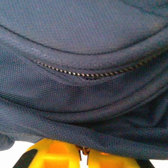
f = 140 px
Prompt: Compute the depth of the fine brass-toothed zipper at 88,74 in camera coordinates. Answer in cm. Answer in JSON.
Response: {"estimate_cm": 6.2}

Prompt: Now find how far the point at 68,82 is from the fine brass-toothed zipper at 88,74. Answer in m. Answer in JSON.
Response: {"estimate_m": 0.012}

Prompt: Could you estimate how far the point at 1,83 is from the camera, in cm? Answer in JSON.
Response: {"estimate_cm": 6.6}

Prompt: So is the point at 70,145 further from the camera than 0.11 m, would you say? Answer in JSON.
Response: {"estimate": false}

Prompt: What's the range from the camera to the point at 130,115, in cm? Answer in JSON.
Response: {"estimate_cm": 8.0}

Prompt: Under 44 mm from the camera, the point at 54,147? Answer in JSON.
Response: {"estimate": false}

